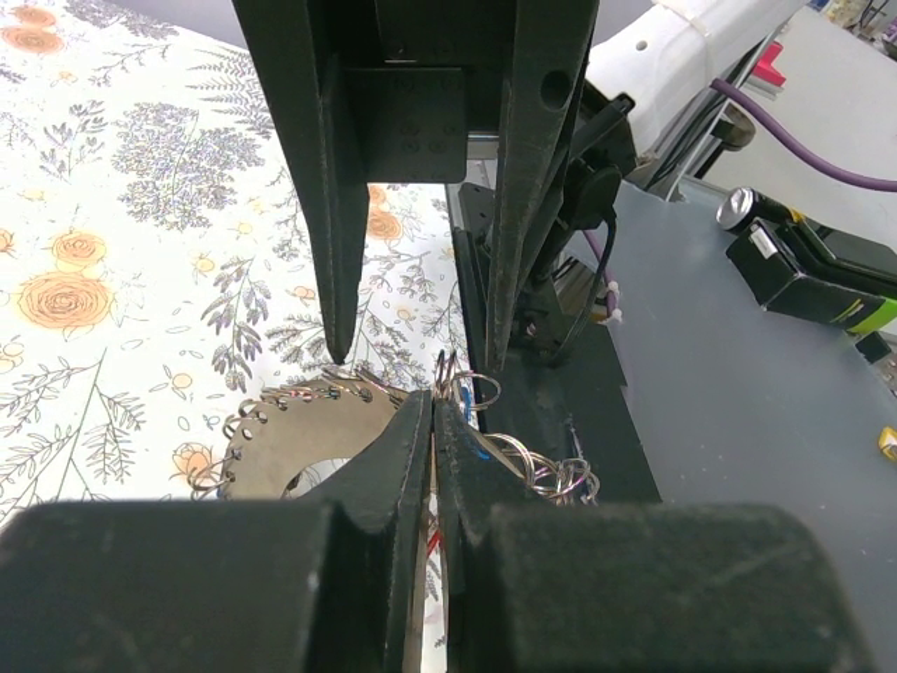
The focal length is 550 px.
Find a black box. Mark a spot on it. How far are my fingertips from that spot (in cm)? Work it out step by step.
Where the fingertips would meet: pixel (432, 408), depth ≈ 14.9 cm
Black box: pixel (782, 286), depth ≈ 57.4 cm
Ahead = object depth - fingertip depth = 57.4 - 14.9 = 42.5 cm
Right of the fingertips ≈ 36.6 cm
Down from the fingertips ≈ -7.6 cm
Straight-line distance = sqrt(ahead^2 + right^2 + down^2) = sqrt(42.5^2 + 36.6^2 + (-7.6)^2) = 56.6 cm
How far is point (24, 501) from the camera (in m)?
0.219
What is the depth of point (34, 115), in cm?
36.8
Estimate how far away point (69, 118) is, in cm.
38.0
